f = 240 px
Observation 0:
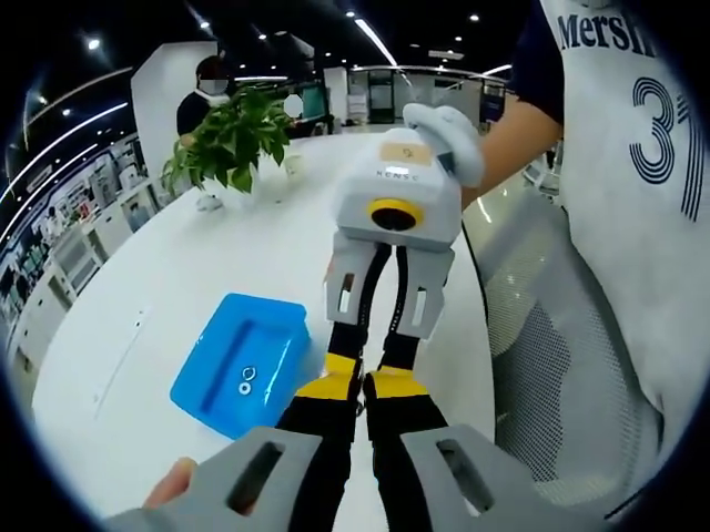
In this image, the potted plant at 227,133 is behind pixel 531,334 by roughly 17 cm.
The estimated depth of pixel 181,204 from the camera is 78 cm.
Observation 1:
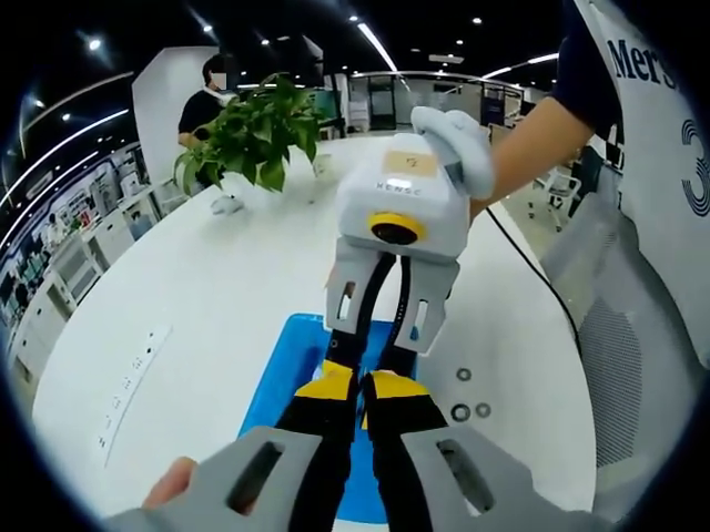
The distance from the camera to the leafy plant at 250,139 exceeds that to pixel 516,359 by 20 cm.
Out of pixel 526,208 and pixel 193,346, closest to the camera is pixel 193,346.
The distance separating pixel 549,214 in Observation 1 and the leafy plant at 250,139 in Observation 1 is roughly 284 cm.
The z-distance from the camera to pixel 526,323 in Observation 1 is 24 cm.
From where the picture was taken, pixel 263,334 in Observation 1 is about 27 cm away.
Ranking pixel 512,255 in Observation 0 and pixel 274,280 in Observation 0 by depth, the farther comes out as pixel 274,280 in Observation 0.
